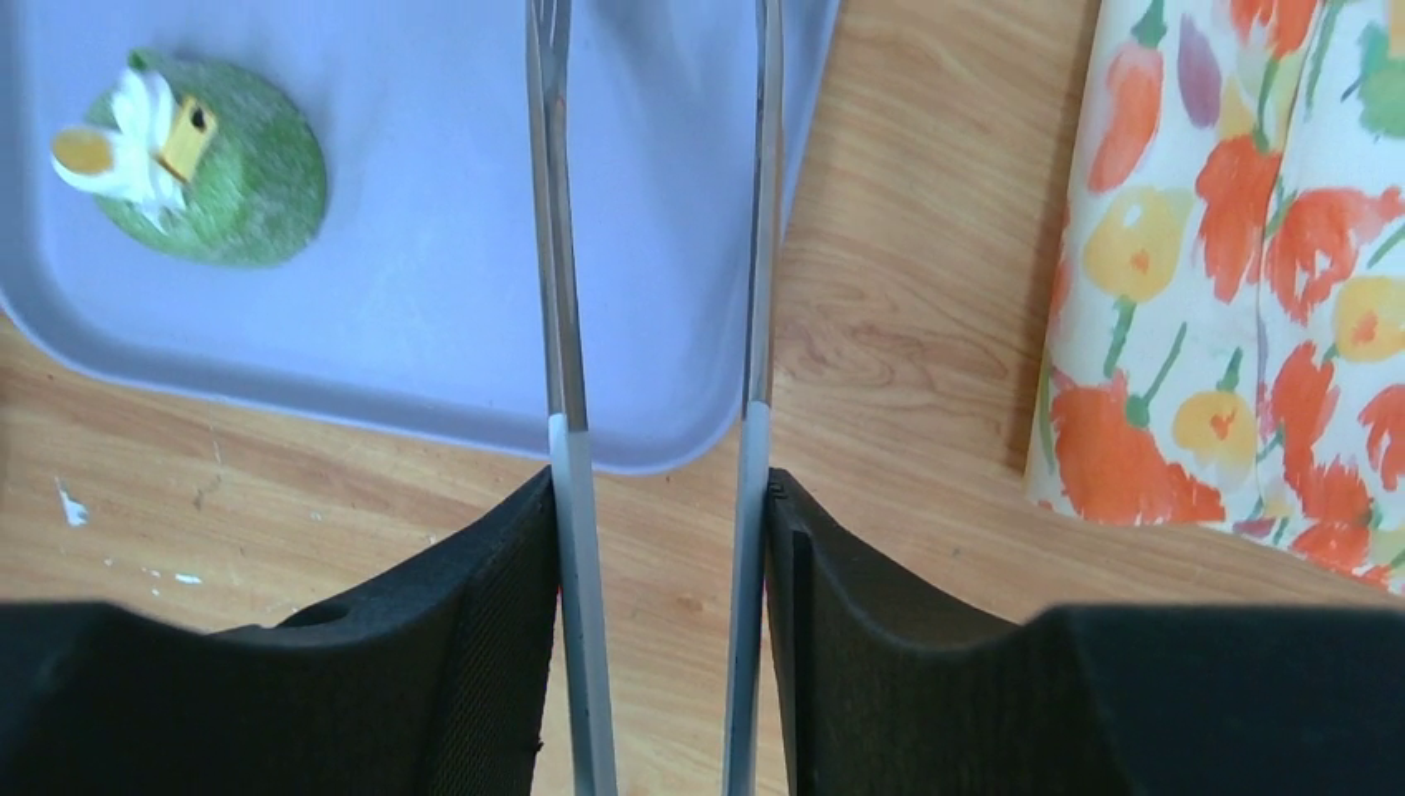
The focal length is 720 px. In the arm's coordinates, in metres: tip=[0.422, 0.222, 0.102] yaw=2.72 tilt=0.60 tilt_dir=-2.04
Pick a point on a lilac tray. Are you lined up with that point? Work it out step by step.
Lilac tray: at (431, 249)
Going straight down, the gripper lands at: (670, 387)
Offset right in the picture ≈ -0.071 m
Offset up in the picture ≈ 0.044 m
Picture right, in the arm's axes = (cos(yaw), sin(yaw)) = (cos(2.72), sin(2.72)) = (-0.912, 0.409)
Picture up, in the arm's axes = (-sin(yaw), cos(yaw)) = (-0.409, -0.912)
Move = offset right * picture right + offset up * picture up = -0.071 * (-0.912, 0.409) + 0.044 * (-0.409, -0.912) = (0.047, -0.069) m
Target = tip + move = (0.422, 0.222) + (0.047, -0.069) = (0.469, 0.153) m
Length of the move = sqrt(0.047^2 + (-0.069)^2) = 0.083 m
Lined up (within 0.02 m)? 0.083 >= 0.02, so no
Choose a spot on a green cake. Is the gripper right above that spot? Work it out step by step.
Green cake: at (207, 156)
Going straight down, the gripper lands at: (670, 387)
Offset right in the picture ≈ -0.114 m
Offset up in the picture ≈ 0.068 m
Picture right, in the arm's axes = (cos(yaw), sin(yaw)) = (cos(2.72), sin(2.72)) = (-0.912, 0.409)
Picture up, in the arm's axes = (-sin(yaw), cos(yaw)) = (-0.409, -0.912)
Move = offset right * picture right + offset up * picture up = -0.114 * (-0.912, 0.409) + 0.068 * (-0.409, -0.912) = (0.076, -0.109) m
Target = tip + move = (0.422, 0.222) + (0.076, -0.109) = (0.498, 0.113) m
Length of the move = sqrt(0.076^2 + (-0.109)^2) = 0.133 m
Lined up (within 0.02 m)? 0.133 >= 0.02, so no
